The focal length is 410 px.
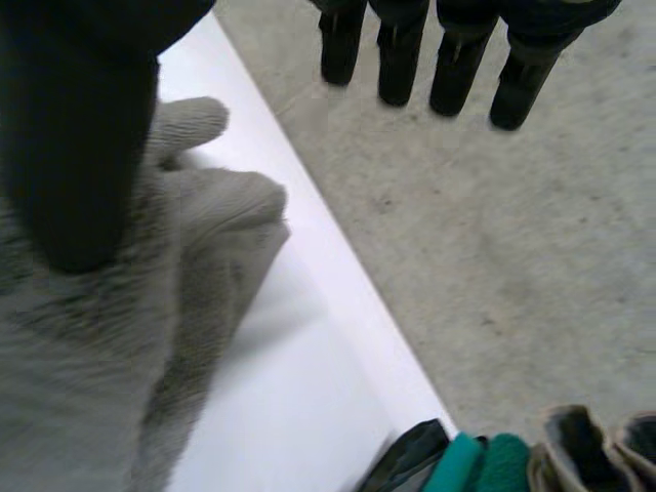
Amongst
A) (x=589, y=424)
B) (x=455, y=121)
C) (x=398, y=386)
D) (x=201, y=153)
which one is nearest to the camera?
(x=589, y=424)

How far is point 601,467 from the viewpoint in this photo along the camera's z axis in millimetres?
205

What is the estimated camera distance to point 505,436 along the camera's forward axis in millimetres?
270

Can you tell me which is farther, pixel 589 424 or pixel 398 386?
pixel 398 386

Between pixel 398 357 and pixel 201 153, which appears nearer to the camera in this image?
pixel 201 153

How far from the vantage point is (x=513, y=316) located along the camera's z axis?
50.1 cm

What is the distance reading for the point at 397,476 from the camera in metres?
0.224

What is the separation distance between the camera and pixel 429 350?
0.542 m

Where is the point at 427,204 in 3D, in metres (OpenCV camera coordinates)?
(0.137, -0.051, 0.536)

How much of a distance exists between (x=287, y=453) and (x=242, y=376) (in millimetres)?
53

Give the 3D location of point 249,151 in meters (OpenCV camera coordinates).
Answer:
(-0.084, -0.103, 0.453)

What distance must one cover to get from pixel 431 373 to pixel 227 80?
47.4 centimetres

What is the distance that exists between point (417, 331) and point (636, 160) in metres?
0.323

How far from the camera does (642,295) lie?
44.8 cm

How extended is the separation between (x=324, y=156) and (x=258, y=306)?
0.341m

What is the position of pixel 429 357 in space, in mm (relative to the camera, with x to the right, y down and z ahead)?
(142, 154, 542)

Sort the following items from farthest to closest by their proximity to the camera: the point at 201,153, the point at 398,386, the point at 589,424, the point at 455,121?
the point at 455,121 → the point at 398,386 → the point at 201,153 → the point at 589,424

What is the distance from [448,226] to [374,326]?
16.5cm

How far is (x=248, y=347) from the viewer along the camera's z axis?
0.873 ft

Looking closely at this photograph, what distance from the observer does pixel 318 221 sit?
0.518 meters

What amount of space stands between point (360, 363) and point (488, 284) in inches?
8.66

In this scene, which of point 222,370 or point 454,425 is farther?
point 454,425

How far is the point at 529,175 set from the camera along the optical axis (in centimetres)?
48.8
